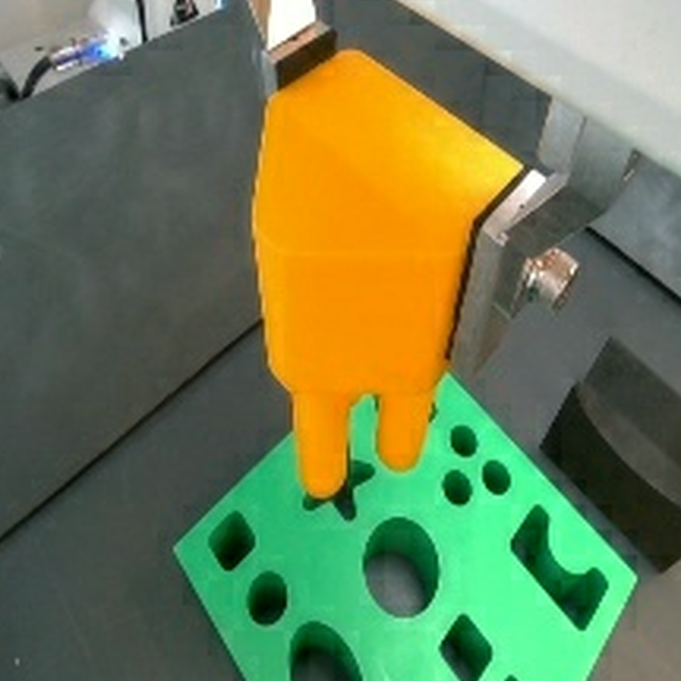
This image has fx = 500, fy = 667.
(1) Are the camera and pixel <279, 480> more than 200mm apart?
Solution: Yes.
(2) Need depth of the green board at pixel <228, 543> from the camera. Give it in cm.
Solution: 35.7cm.
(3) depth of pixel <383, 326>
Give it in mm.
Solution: 123mm.
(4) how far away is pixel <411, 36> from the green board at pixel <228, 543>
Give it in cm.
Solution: 48.4cm.
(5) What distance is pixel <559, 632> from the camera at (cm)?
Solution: 31.0cm.
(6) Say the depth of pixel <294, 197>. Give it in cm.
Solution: 11.7cm.
